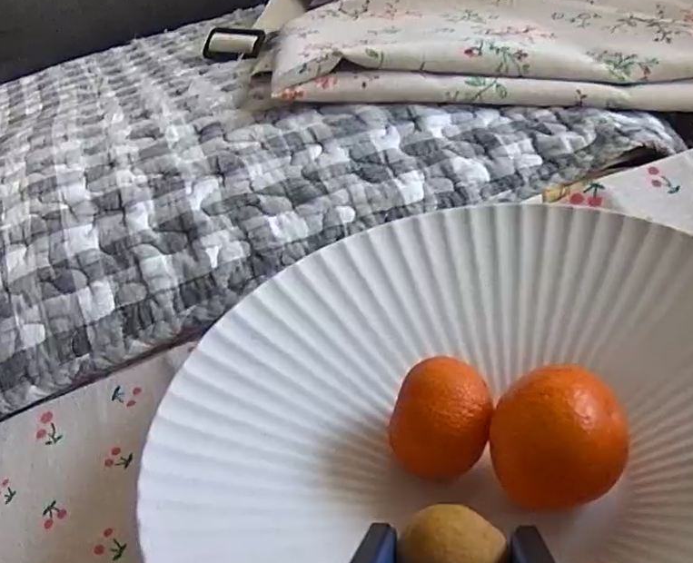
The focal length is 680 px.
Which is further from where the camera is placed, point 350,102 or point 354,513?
point 350,102

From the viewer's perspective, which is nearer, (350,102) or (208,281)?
(208,281)

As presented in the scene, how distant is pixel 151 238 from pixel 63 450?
10.3 centimetres

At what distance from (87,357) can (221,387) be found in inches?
3.86

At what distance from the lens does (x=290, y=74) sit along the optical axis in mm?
344

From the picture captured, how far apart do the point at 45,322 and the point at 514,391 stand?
0.21 meters

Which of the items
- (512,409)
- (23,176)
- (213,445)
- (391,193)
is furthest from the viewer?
(23,176)

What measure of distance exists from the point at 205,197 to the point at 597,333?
18.7cm

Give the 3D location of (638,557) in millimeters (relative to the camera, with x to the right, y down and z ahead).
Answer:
(79, 74, 160)

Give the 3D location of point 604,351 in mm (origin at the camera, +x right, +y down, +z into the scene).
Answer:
(89, 23, 221)

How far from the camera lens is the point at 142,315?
28.7cm

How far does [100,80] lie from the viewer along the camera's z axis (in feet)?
1.86

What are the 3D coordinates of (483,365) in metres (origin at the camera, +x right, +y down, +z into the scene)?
(0.048, 0.029, 0.232)

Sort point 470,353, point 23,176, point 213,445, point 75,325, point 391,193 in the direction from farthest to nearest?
point 23,176 → point 391,193 → point 75,325 → point 470,353 → point 213,445

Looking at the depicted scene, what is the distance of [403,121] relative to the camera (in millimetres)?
344

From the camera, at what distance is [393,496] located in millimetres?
197

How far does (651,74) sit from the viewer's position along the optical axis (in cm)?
35.7

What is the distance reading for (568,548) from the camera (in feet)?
0.57

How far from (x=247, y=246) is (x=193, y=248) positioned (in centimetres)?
2.5

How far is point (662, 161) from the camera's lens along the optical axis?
1.032 ft

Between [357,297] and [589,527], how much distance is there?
0.381 feet

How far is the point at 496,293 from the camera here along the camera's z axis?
0.802ft

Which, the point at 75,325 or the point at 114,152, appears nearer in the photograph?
the point at 75,325
